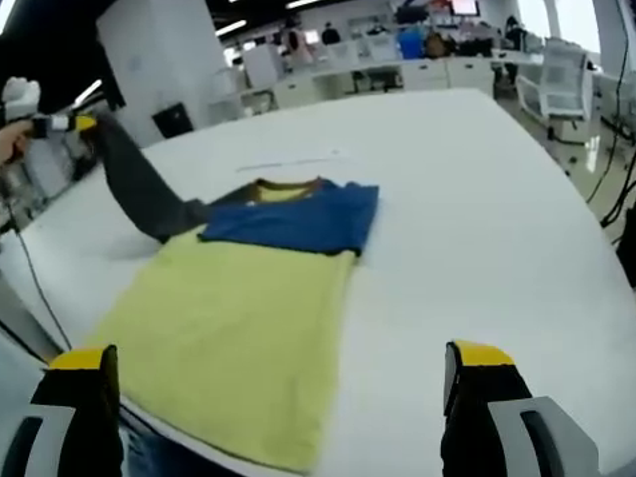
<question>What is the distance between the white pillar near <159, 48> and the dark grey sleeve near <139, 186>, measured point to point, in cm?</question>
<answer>295.0cm</answer>
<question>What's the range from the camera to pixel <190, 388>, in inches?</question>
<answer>9.4in</answer>
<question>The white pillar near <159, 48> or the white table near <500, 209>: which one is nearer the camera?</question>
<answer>the white table</answer>
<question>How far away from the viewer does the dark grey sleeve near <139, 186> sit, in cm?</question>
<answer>42.7cm</answer>
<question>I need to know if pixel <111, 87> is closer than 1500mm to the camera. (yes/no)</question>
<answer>no</answer>
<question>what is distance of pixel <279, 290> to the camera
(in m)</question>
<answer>0.330m</answer>
